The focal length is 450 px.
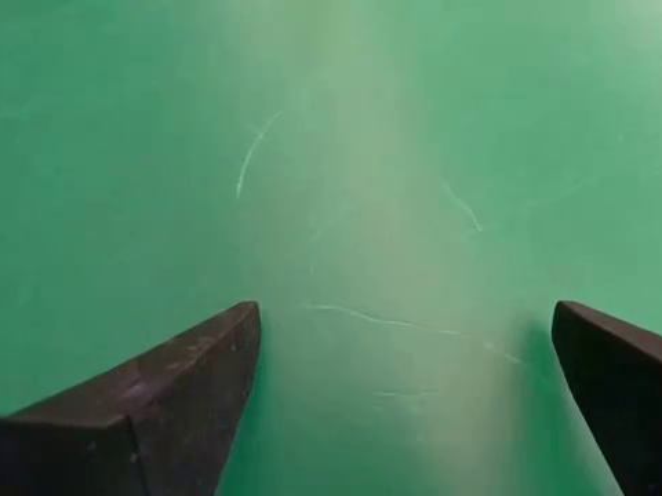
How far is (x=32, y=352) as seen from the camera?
0.386 ft

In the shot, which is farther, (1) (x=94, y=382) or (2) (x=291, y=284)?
(2) (x=291, y=284)

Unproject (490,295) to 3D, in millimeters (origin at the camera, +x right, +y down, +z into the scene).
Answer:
(43, 13, 116)

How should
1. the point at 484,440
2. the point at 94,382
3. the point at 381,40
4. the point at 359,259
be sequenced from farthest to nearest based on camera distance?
the point at 381,40, the point at 359,259, the point at 484,440, the point at 94,382

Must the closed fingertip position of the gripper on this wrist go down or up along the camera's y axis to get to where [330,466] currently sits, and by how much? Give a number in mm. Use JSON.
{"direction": "down", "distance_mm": 31}

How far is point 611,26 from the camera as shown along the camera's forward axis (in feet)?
0.507

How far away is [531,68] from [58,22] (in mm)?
166

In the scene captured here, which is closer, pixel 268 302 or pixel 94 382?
pixel 94 382

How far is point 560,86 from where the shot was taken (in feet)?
0.473

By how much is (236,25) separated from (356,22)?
42mm

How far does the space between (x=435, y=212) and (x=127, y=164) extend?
3.64 inches

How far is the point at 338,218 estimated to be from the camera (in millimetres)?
128

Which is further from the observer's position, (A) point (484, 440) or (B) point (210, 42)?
(B) point (210, 42)

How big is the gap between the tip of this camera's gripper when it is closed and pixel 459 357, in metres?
0.015

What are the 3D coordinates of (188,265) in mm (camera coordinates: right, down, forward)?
(-38, 5, 125)

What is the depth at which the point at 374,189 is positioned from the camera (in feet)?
0.431

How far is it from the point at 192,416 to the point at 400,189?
0.083 meters

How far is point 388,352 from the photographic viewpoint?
112 mm

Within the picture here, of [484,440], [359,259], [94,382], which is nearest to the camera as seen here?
[94,382]

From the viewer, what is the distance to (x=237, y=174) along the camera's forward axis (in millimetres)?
136

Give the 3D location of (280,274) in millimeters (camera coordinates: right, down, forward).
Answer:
(-13, 7, 122)

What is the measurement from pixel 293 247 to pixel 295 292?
0.044 ft

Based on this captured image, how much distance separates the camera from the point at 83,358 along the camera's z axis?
116 mm

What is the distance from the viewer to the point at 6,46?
0.162m

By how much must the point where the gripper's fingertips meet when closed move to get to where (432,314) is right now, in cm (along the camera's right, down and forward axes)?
(0.6, -0.2, 0.8)

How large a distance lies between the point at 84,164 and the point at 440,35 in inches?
4.87

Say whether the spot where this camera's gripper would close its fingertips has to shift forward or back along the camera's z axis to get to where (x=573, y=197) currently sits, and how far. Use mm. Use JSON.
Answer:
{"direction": "forward", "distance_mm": 19}
